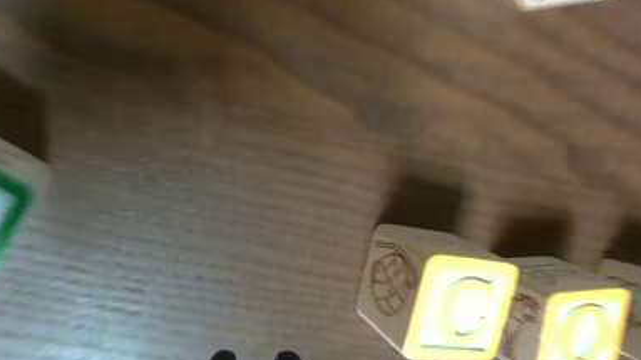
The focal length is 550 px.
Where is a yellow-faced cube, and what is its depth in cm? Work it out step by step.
Pixel: (437, 282)
Endpoints: (361, 280), (506, 315)
Size in pixels = √((506 − 361)² + (315 − 280)²) = 149 px
True size ≈ 4.1 cm
Depth = focal length × true size ÷ size in pixels = 550 × 4.1 ÷ 149 = 15.1 cm
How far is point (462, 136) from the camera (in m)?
0.17
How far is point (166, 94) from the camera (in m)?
0.14
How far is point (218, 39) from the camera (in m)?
0.14
